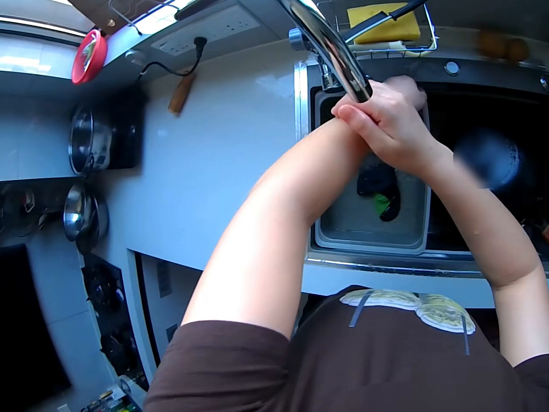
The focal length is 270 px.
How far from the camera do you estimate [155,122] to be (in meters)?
0.767

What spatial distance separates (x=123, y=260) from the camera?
36.79 inches

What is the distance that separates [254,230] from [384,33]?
0.349 m

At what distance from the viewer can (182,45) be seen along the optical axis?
53.4 centimetres

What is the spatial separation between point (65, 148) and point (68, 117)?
122 millimetres

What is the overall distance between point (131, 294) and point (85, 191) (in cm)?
45.9

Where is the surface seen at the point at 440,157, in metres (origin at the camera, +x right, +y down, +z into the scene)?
(0.174, -0.051, 0.236)

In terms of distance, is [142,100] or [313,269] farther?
[142,100]

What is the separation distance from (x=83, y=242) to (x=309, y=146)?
110.2 cm

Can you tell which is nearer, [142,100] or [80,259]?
[142,100]

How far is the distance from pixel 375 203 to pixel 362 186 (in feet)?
0.165

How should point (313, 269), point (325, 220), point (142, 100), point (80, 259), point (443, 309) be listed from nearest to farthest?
point (443, 309)
point (313, 269)
point (325, 220)
point (142, 100)
point (80, 259)

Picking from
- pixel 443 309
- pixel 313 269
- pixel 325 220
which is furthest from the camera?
pixel 325 220

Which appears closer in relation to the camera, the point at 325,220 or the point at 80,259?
the point at 325,220

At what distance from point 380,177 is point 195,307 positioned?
51.6 cm

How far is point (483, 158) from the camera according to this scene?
0.530 m

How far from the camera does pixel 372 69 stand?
0.496 metres

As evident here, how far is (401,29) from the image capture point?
0.987 feet

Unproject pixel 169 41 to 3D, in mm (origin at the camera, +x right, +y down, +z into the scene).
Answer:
(-250, -391, 505)

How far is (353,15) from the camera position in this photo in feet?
1.076

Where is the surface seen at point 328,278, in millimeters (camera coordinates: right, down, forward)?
(104, 138, 489)

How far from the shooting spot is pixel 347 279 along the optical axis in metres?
0.481

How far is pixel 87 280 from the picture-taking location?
3.539 feet
